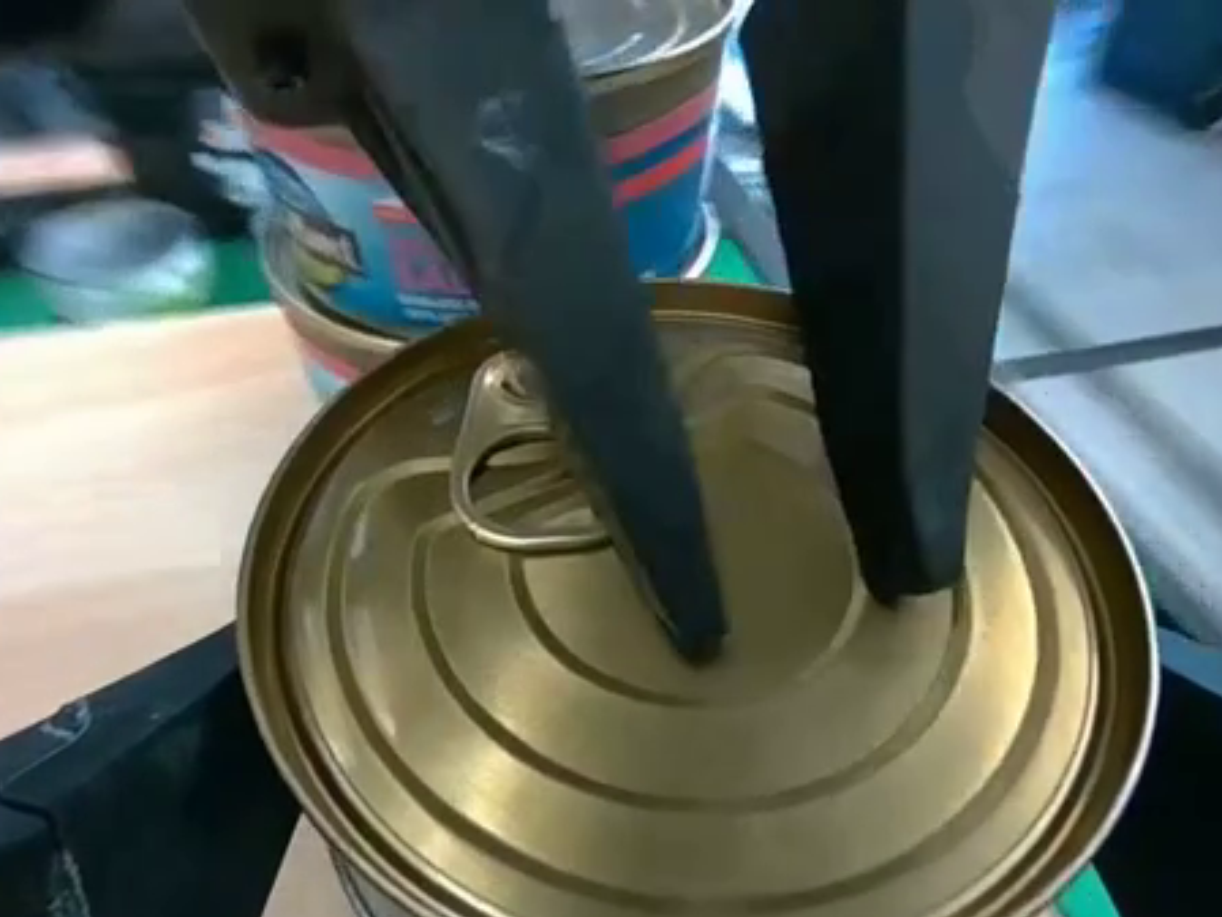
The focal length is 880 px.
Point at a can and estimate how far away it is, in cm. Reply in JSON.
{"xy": [815, 806], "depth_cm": 7.3}
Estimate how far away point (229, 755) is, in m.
0.08
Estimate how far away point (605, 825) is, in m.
0.07
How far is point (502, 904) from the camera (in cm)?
6.9
